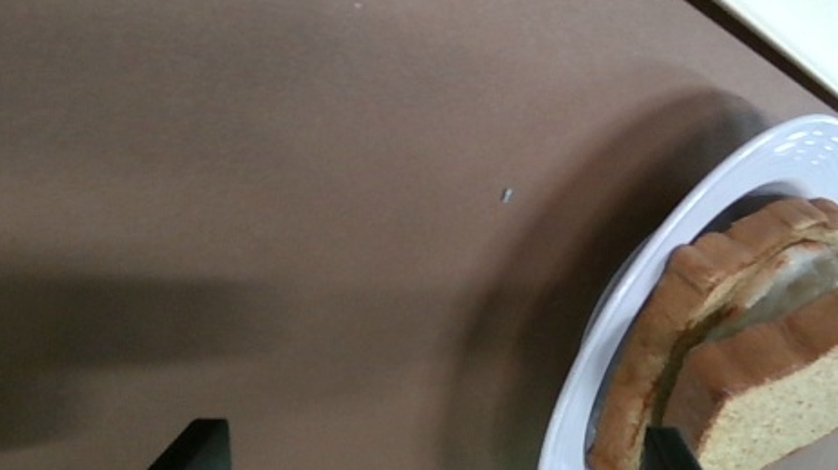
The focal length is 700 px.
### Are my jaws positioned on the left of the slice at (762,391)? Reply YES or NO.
YES

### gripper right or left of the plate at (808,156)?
left

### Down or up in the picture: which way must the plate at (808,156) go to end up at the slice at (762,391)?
down

